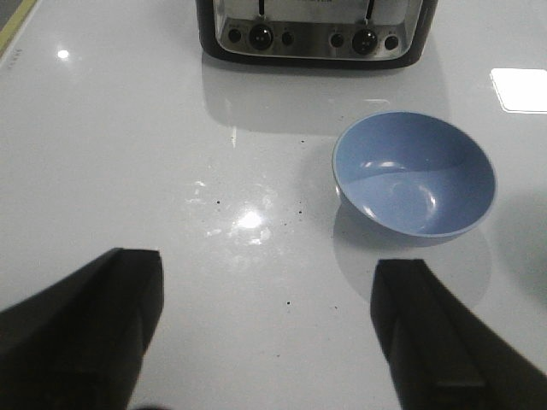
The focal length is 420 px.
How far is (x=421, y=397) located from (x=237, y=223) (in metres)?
0.31

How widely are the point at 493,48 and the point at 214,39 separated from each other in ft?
1.14

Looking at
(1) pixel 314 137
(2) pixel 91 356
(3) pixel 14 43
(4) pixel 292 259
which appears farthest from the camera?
(3) pixel 14 43

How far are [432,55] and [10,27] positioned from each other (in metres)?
0.54

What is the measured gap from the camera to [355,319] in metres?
0.33

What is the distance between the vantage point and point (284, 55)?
18.70 inches

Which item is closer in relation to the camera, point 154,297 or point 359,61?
point 154,297

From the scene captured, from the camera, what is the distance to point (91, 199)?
0.39 m

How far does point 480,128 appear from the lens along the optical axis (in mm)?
450

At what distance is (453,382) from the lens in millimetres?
70

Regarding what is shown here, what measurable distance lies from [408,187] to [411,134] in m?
0.05

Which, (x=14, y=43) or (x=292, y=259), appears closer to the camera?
(x=292, y=259)

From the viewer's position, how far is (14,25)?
55.0 cm

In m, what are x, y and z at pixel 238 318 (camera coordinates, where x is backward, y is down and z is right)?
(-0.328, 0.103, -0.028)

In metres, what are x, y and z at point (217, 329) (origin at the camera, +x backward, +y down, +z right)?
(-0.323, 0.110, -0.044)

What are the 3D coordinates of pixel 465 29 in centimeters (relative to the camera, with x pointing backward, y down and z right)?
(-55.3, -20.5, 25.0)

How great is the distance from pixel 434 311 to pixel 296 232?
28.7 cm

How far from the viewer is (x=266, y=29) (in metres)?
0.46

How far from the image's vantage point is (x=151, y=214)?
38.3 cm

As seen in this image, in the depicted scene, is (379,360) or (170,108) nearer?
(379,360)

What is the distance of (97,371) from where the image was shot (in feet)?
0.23

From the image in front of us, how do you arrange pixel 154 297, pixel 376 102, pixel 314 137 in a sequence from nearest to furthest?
pixel 154 297 < pixel 314 137 < pixel 376 102
